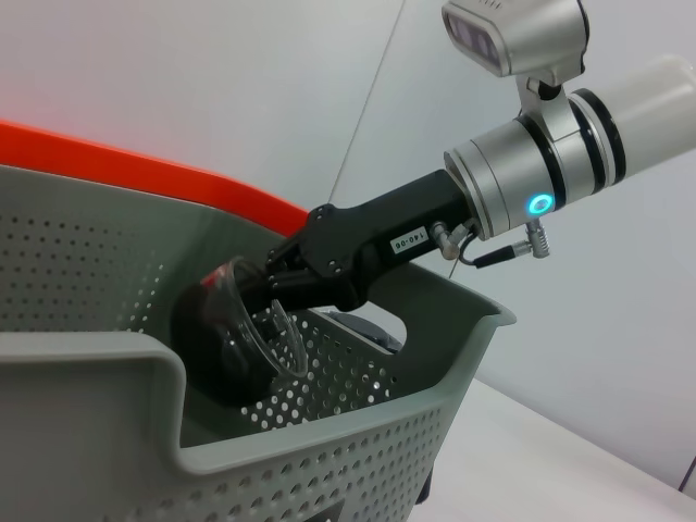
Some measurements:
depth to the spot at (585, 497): 67.9 centimetres.
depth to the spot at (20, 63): 37.7 centimetres.
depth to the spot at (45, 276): 41.9 centimetres.
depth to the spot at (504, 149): 34.6 centimetres.
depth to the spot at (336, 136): 63.0 centimetres.
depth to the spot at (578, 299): 88.9 centimetres.
